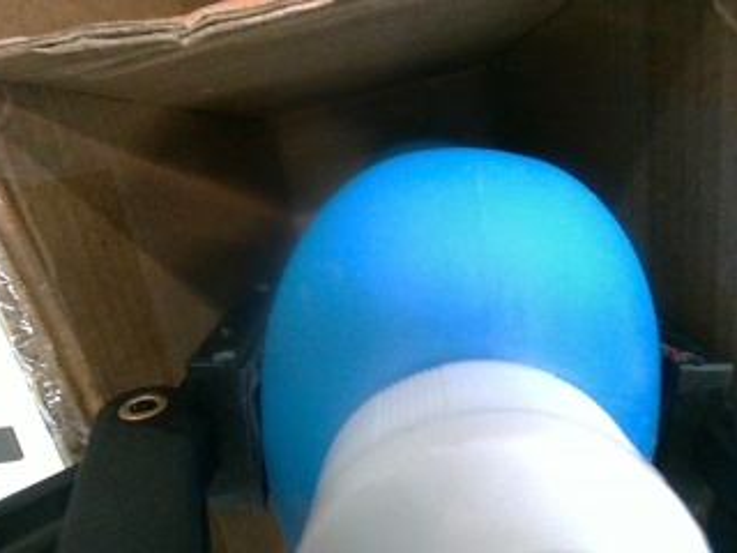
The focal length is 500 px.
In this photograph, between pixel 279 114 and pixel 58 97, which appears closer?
pixel 58 97

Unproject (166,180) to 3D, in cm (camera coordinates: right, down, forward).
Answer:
(-4.3, -2.0, 10.7)

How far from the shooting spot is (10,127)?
0.216 feet

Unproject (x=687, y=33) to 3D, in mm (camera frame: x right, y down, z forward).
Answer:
(45, -35, 69)

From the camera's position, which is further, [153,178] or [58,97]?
[153,178]

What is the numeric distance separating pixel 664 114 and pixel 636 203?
0.02 m

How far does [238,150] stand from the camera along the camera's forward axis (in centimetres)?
15.7

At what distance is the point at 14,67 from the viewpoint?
0.198 feet

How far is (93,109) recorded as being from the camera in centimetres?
8.4

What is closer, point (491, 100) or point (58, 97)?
point (58, 97)

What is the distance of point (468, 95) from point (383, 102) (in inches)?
1.37

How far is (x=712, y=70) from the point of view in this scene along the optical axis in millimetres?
66

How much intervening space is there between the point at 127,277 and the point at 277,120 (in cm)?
13.7

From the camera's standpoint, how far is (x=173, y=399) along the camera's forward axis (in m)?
0.07

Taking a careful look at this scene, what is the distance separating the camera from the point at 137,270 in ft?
0.30

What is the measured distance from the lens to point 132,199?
93 millimetres
